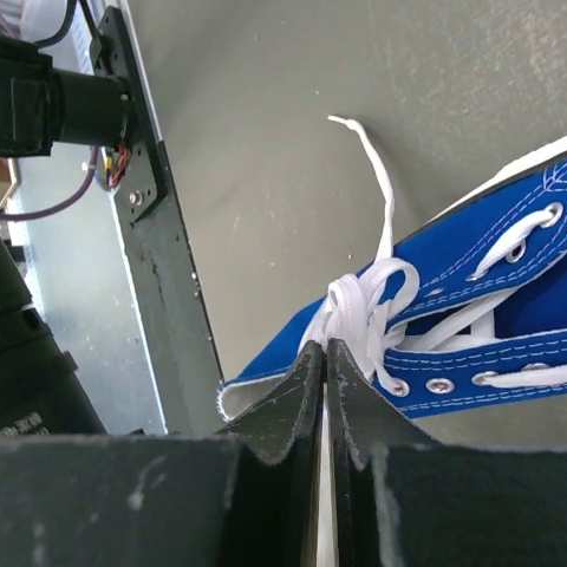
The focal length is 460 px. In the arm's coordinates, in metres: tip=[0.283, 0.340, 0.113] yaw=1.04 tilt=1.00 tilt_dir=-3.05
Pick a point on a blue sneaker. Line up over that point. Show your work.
Blue sneaker: at (565, 278)
Where the gripper would land: (374, 337)
Gap right in the picture ~ 0.055 m
Gap up in the picture ~ 0.024 m
Picture right, in the arm's axes = (cos(yaw), sin(yaw)) = (cos(1.04), sin(1.04)) = (0.506, 0.862)
Picture up, in the arm's axes = (-sin(yaw), cos(yaw)) = (-0.862, 0.506)
Move = gap right * picture right + gap up * picture up = 0.055 * (0.506, 0.862) + 0.024 * (-0.862, 0.506) = (0.007, 0.060) m
New position = tip + move = (0.283, 0.340) + (0.007, 0.060) = (0.290, 0.400) m
Distance to move = sqrt(0.007**2 + 0.060**2) = 0.060 m
Already lined up (within 0.02 m)? 0.060 >= 0.02, so no
